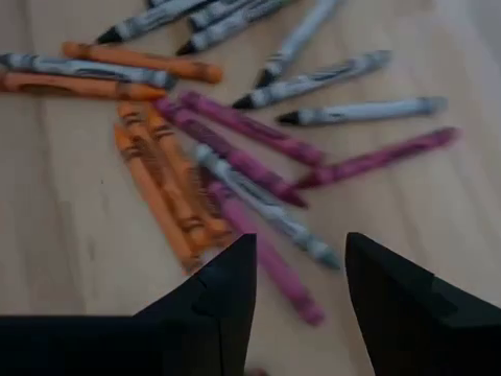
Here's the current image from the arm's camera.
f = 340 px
Sweeping the gripper from the image's left edge toward its right edge, which object does it meet first, the pink crayon seen at (329, 173) or the slim paper-wrapped grey crayon seen at (20, 62)?
[A] the slim paper-wrapped grey crayon
[B] the pink crayon
Answer: [A] the slim paper-wrapped grey crayon
To get the pink crayon seen at (329, 173) sliding toward the slim paper-wrapped grey crayon seen at (20, 62), which side of it do I hit, right or left, camera view?
[A] right
[B] left
Answer: [A] right
If a scanner read this picture from top to bottom, which of the slim paper-wrapped grey crayon seen at (20, 62) or the pink crayon seen at (329, 173) would get scanned last?
[A] the slim paper-wrapped grey crayon
[B] the pink crayon
Answer: [B] the pink crayon
